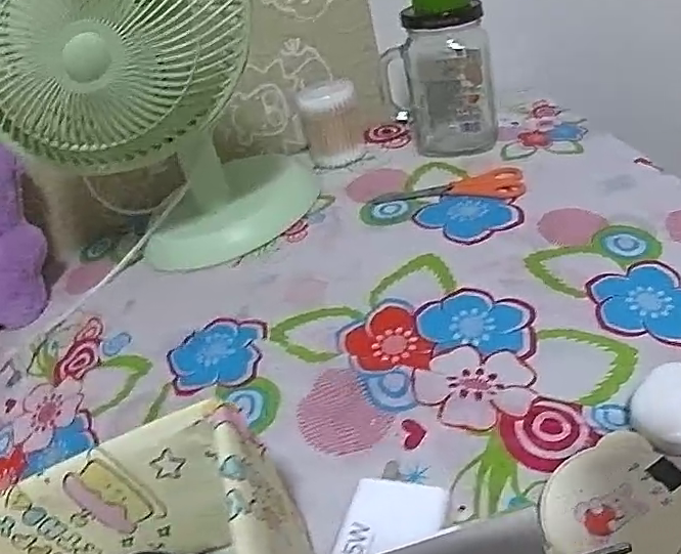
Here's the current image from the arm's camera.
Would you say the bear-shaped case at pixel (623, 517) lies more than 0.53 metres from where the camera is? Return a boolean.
False
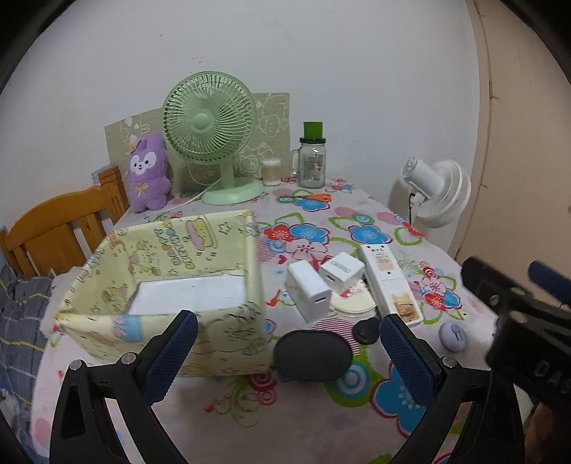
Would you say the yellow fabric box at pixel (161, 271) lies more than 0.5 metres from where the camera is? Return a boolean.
False
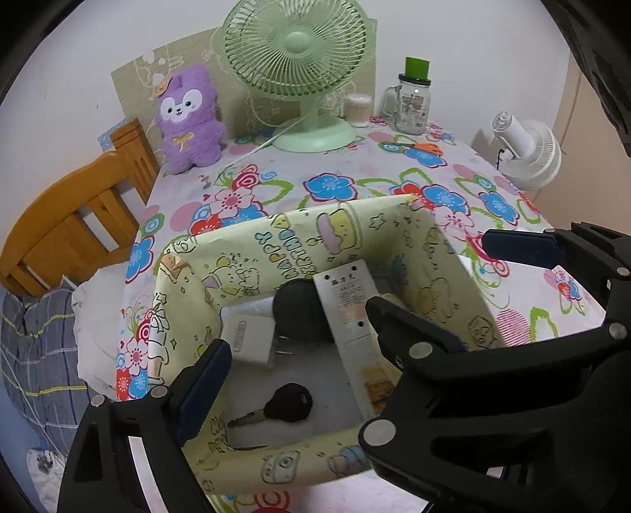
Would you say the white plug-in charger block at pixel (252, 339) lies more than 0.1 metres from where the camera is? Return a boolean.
True
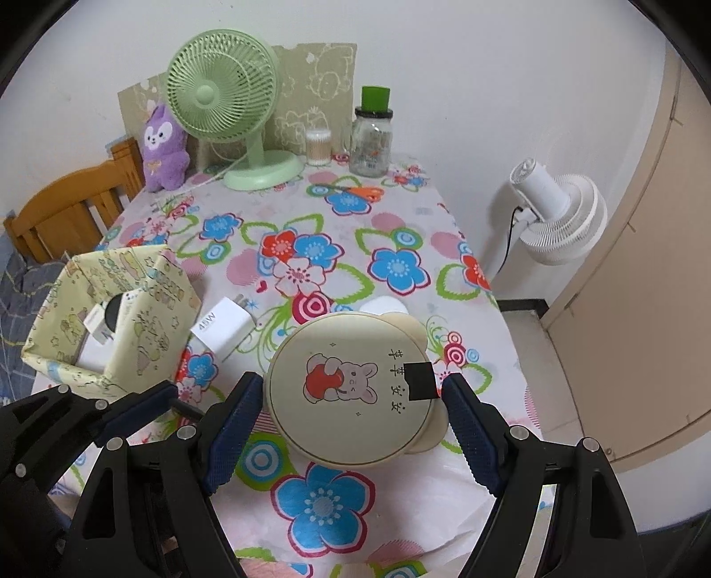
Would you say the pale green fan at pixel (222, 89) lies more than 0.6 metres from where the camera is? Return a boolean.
False
